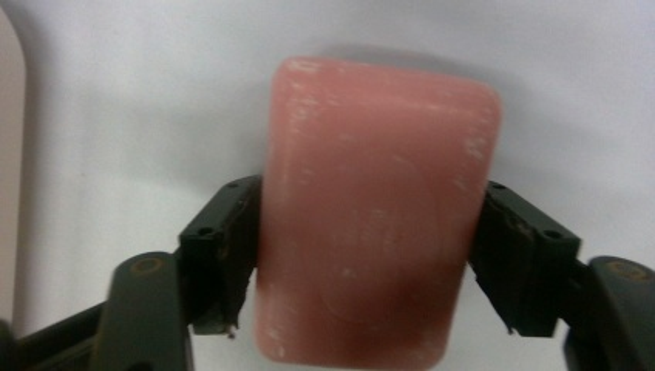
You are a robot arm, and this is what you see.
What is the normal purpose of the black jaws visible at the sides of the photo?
Grasping and holding objects.
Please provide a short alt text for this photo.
A pink, rounded rectangular bar sits between two black gripper jaws above a white surface.
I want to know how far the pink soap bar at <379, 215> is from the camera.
6.7 centimetres
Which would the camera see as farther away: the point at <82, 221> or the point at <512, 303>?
the point at <82, 221>
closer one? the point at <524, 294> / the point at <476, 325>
the point at <524, 294>
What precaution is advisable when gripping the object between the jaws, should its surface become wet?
Grip it gently but securely.
